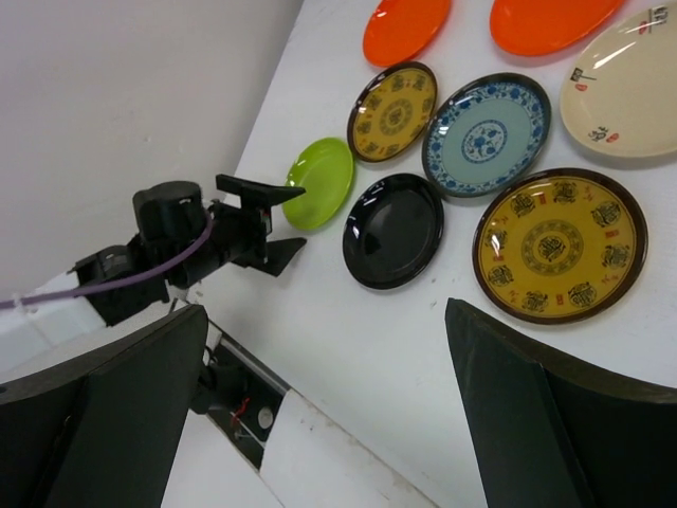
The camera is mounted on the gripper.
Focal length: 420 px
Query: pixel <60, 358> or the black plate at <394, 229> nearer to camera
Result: black plate at <394, 229>
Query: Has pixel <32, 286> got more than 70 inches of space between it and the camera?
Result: nope
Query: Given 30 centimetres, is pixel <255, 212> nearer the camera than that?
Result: nope
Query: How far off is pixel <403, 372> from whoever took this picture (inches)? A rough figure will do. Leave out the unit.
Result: 18
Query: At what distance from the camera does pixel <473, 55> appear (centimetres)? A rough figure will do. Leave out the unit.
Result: 52
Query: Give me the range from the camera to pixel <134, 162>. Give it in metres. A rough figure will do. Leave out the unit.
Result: 0.76
